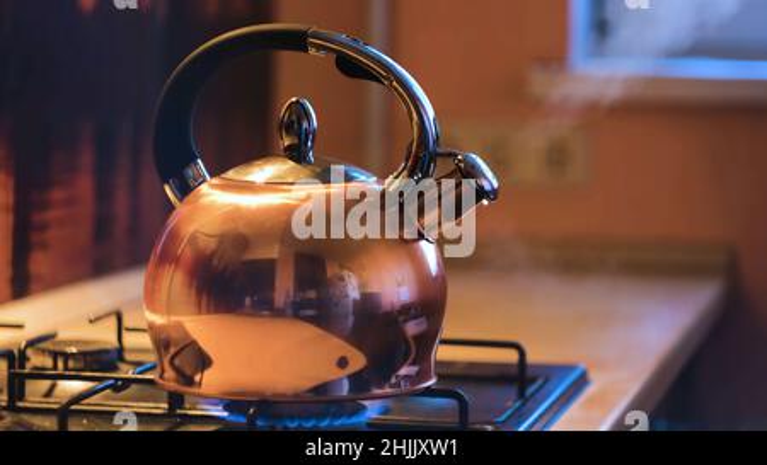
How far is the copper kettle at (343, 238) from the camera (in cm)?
148.3
